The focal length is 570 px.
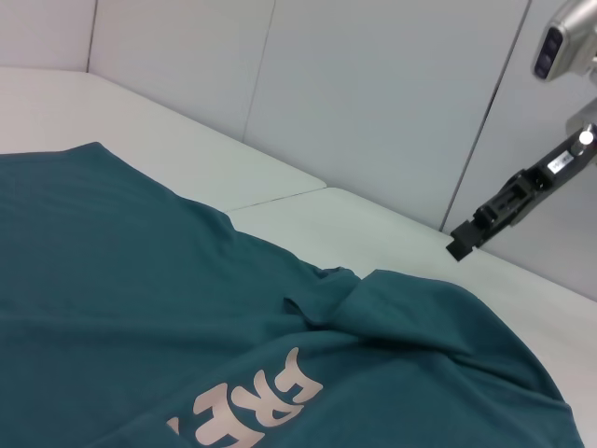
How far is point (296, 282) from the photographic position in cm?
54.3

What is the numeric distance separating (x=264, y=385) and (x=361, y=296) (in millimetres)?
143

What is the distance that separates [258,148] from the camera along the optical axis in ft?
3.259

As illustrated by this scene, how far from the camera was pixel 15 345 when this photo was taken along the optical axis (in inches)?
14.25

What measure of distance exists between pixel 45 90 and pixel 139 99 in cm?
17.7

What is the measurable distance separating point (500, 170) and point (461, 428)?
1.586 feet

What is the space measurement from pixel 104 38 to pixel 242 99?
0.346 m

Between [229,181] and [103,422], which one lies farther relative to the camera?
[229,181]

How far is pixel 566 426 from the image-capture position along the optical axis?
0.438 metres

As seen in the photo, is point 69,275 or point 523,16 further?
point 523,16

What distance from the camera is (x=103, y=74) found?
45.19 inches

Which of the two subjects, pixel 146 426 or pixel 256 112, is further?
pixel 256 112

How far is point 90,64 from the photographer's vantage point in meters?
1.156

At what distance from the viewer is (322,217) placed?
759mm

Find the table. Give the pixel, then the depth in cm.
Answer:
(429, 252), 74.7 cm

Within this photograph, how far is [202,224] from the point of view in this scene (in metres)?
0.608

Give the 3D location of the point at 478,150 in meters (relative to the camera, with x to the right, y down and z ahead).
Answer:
(0.261, -0.108, 0.805)

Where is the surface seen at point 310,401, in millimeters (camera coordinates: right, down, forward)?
(12, 118, 386)
